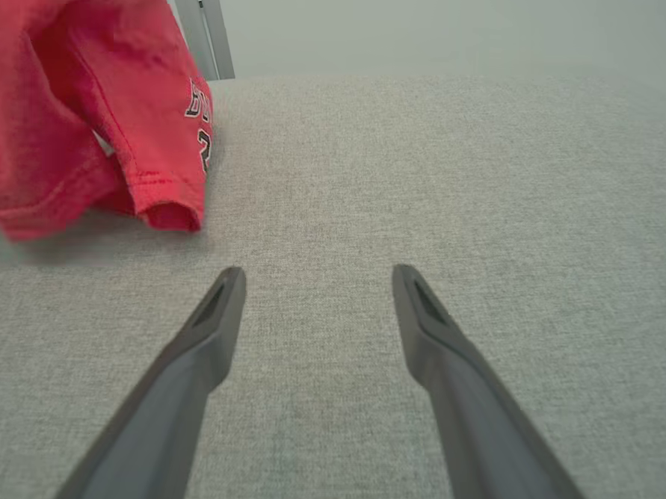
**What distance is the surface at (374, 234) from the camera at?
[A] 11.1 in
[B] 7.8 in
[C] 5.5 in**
[B]

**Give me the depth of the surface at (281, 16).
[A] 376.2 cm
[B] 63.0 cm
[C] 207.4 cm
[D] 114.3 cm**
[B]

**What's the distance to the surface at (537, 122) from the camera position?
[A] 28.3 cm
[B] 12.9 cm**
[A]

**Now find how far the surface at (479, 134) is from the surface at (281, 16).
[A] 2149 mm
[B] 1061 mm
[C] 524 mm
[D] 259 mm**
[C]

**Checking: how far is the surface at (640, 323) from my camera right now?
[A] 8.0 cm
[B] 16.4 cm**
[B]

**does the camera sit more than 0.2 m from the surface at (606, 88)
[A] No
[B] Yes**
[B]

